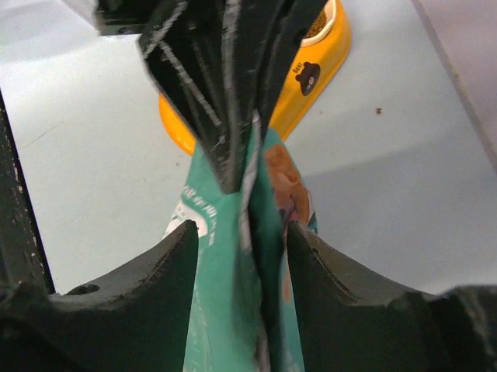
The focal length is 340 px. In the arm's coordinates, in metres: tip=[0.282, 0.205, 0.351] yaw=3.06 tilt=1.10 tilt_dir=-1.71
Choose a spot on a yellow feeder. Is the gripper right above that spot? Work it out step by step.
Yellow feeder: at (323, 52)
Spot straight below the gripper: (238, 229)
Error right in the picture ≈ 0.158 m
Error up in the picture ≈ 0.297 m
Picture right, in the arm's axes = (cos(yaw), sin(yaw)) = (cos(3.06), sin(3.06)) = (-0.997, 0.082)
Picture up, in the arm's axes = (-sin(yaw), cos(yaw)) = (-0.082, -0.997)
Move = error right × picture right + error up × picture up = 0.158 × (-0.997, 0.082) + 0.297 × (-0.082, -0.997) = (-0.182, -0.283) m
Goal = tip + move = (0.282, 0.205) + (-0.182, -0.283) = (0.100, -0.078) m
Length of the move = √((-0.182)² + (-0.283)²) = 0.336 m
Lined up (within 0.02 m)? 0.336 ≥ 0.02, so no
